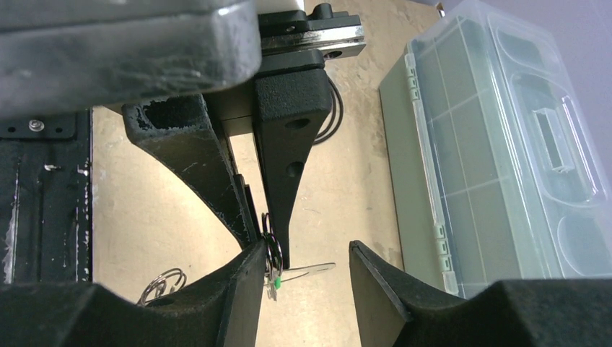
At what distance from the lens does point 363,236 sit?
480mm

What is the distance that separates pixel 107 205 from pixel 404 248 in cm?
40.7

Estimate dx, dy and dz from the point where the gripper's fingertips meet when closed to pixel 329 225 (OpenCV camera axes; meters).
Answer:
(0.028, 0.045, 0.314)

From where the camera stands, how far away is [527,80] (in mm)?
402

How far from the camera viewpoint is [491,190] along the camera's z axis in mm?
357

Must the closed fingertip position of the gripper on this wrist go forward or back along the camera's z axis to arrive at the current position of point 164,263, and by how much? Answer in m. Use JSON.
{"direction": "forward", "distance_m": 0.214}

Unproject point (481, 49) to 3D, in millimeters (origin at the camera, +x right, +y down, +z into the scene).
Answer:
(215, -163, 395)

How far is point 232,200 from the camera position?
0.414 ft

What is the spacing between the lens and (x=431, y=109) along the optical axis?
445mm

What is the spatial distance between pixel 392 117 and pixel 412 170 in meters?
0.114

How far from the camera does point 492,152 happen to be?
0.361 meters

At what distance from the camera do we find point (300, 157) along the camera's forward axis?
0.116 metres

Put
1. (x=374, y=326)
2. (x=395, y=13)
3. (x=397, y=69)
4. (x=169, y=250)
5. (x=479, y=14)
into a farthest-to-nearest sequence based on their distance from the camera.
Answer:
(x=395, y=13), (x=397, y=69), (x=479, y=14), (x=169, y=250), (x=374, y=326)

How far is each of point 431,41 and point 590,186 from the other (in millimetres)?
283

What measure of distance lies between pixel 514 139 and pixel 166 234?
1.377ft

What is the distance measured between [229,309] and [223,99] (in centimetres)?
6.2

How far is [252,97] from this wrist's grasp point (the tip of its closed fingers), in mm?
74

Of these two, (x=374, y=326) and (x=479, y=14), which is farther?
(x=479, y=14)

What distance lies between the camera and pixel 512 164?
1.121 ft

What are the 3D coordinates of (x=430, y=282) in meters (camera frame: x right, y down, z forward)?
(0.160, 0.141, 0.420)

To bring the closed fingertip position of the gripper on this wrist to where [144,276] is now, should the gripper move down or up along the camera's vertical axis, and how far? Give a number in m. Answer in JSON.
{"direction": "down", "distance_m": 0.085}

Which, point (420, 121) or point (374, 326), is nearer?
point (374, 326)

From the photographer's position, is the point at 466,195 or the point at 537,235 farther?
the point at 466,195

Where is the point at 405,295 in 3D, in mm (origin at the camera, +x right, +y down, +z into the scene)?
(23, 28, 76)

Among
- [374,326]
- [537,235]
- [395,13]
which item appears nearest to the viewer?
[374,326]

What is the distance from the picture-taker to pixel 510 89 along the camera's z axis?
0.378 m

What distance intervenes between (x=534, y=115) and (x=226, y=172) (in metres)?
0.415
